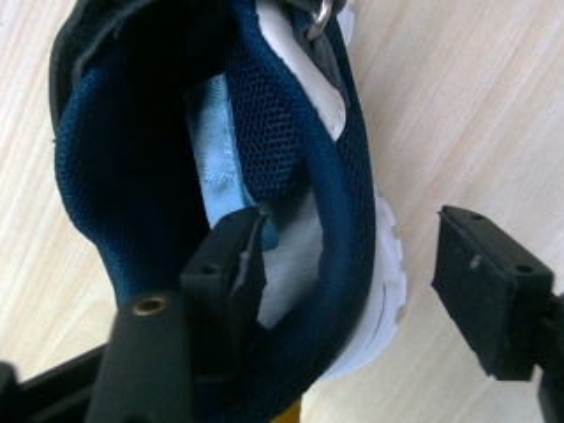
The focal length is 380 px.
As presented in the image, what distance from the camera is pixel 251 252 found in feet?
0.280

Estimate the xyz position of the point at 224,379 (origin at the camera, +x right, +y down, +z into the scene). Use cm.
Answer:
(-1.1, 3.2, 7.4)

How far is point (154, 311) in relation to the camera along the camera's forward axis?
69 millimetres

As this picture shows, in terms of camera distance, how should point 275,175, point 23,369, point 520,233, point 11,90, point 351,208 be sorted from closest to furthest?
point 351,208 < point 275,175 < point 520,233 < point 11,90 < point 23,369

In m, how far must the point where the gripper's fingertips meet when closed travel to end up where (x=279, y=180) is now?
0.030

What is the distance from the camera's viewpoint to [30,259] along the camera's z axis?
0.666 feet

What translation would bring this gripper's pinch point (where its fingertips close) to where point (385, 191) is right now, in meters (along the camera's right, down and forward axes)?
(0.025, -0.016, 0.048)

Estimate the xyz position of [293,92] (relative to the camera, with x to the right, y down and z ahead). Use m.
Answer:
(0.003, -0.032, 0.102)

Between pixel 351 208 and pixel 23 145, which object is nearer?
pixel 351 208

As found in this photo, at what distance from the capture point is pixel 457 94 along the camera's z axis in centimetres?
14.9

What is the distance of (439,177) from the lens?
154 mm

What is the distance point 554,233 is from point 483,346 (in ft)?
0.335

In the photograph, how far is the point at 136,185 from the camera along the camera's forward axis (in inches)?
4.11

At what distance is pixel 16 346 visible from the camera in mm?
212

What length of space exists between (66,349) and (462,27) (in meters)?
0.241

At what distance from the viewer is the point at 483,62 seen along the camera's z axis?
14.5 centimetres

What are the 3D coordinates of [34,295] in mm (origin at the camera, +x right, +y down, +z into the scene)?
(-126, 43, 206)

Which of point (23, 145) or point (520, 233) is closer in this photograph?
point (520, 233)

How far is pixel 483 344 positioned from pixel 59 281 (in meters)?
0.198

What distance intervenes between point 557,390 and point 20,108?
23.1 centimetres

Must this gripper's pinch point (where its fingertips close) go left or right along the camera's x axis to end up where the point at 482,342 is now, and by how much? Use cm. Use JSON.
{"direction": "right", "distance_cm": 2.3}

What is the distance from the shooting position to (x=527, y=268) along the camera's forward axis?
68mm

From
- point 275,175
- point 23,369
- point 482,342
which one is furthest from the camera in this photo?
point 23,369

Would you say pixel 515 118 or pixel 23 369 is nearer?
pixel 515 118

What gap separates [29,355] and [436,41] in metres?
0.250

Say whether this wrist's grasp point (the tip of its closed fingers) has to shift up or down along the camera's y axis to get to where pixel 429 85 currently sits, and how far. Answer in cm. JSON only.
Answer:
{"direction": "up", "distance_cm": 5.9}

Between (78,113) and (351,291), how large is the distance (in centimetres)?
8.2
